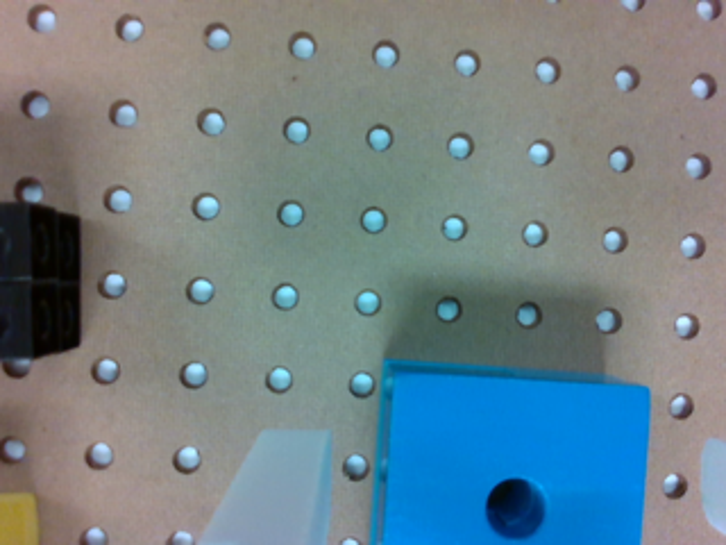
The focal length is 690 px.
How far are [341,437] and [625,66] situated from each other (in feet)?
0.48

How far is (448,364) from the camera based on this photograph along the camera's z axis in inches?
8.43

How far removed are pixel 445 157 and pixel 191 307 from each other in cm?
9.0

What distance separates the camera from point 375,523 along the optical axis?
0.20 meters

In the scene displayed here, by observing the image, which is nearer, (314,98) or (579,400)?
(579,400)

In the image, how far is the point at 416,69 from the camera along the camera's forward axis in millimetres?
214

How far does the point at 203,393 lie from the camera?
0.21 m

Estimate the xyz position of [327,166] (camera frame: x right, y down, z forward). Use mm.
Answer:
(-11, -32, 212)

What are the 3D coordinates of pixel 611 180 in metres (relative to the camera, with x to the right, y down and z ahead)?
(0.077, -0.028, 0.219)

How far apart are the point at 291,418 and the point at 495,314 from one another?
0.231 feet

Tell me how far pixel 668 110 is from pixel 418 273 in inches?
3.71

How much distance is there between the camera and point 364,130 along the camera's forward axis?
0.21 m

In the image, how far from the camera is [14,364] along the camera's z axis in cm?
20.6

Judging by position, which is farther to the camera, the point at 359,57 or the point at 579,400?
the point at 359,57

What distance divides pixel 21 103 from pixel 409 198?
11.8 centimetres

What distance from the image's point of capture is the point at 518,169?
217mm

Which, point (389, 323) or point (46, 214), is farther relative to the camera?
point (389, 323)

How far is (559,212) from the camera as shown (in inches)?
8.58

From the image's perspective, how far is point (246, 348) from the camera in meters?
0.21

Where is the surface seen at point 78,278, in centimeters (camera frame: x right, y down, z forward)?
(-8.3, 0.2, 20.3)

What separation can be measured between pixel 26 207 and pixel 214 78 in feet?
0.23
